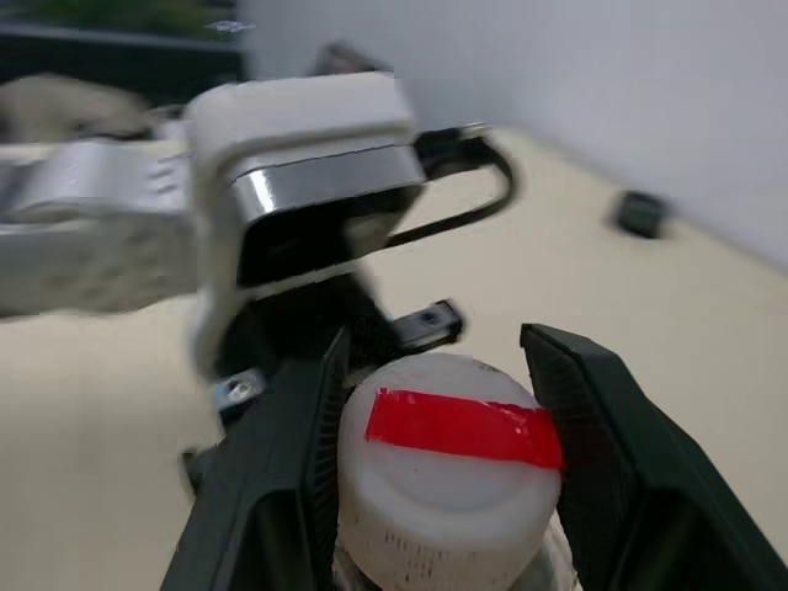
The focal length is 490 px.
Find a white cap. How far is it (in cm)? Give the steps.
Position in the image: (448, 461)
Opposite edges: (339, 472), (562, 472)
Span in pixels = 562 - 339 = 223 px
Real span ≈ 3.6 cm
Depth = focal length · real span / span in pixels = 490 · 3.6 / 223 = 7.9 cm
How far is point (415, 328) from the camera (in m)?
0.159
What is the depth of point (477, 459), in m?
0.078
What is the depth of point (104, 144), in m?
0.163
